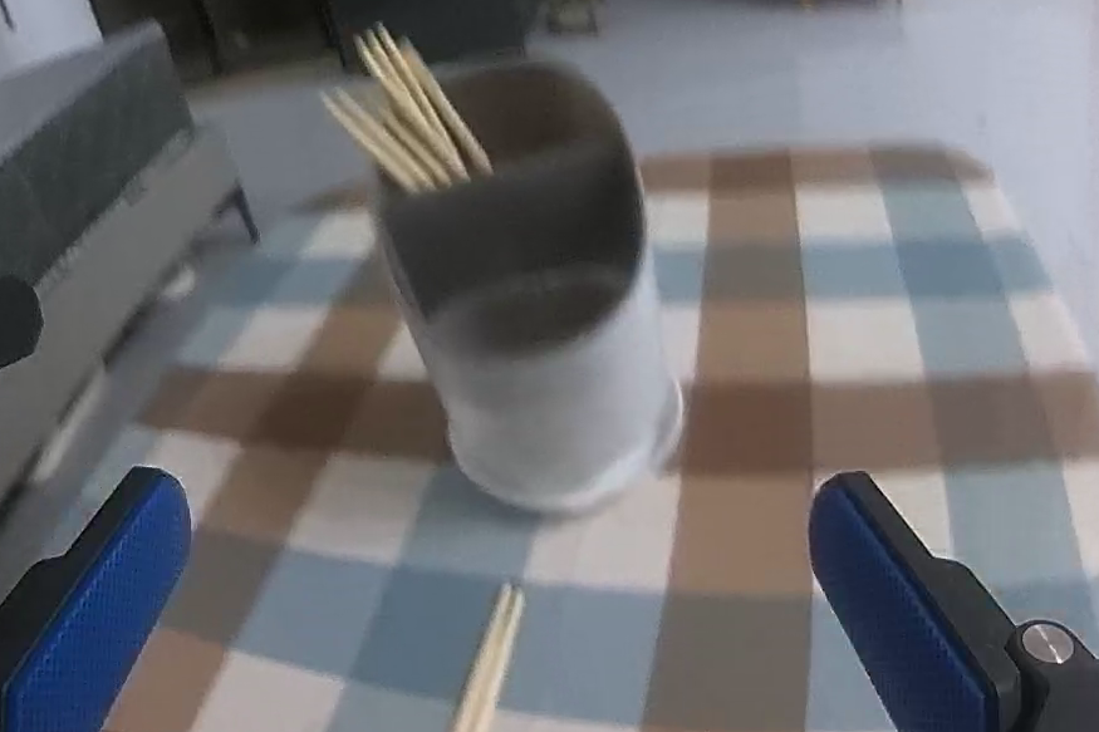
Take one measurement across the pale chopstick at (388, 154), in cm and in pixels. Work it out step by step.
Real size ≈ 6.0 cm
Endpoints: (328, 92), (424, 192)
Size in pixels = √((424 - 328)² + (192 - 92)²) = 139 px
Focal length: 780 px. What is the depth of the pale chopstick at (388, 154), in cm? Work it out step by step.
Depth = focal length × real size / size in pixels = 780 × 6.0 / 139 = 33.7 cm
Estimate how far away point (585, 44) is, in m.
1.91
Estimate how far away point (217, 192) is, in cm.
127.0
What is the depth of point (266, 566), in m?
0.36
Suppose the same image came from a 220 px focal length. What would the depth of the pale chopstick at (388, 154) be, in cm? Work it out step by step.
Depth = focal length × real size / size in pixels = 220 × 6.0 / 139 = 9.5 cm
